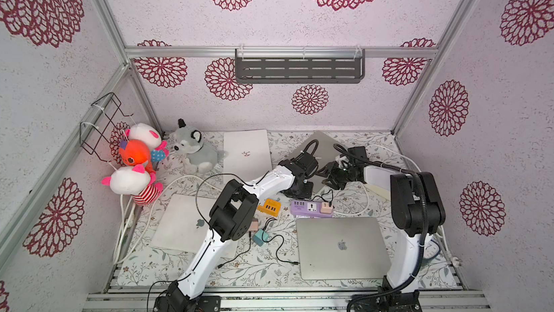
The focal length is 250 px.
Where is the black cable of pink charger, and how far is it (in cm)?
(250, 234), 90.1 cm
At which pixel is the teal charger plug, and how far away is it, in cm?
(261, 237), 86.6 cm
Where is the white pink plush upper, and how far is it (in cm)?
(145, 133), 95.6 cm
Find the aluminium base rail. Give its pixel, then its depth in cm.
(98, 309), 77.0 cm
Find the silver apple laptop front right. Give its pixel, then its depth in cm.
(330, 248), 86.5 cm
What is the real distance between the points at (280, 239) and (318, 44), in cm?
73.7
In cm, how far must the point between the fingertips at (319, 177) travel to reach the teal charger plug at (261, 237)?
34.7
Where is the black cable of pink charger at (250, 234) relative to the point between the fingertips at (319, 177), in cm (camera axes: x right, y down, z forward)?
-27.6, 19.5, -13.1
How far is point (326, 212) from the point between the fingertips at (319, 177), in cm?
16.1
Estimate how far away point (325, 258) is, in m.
0.851
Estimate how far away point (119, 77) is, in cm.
90.6
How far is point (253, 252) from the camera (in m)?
0.869
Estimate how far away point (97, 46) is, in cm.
82.6
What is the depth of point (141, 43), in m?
0.928
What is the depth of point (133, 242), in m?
0.886
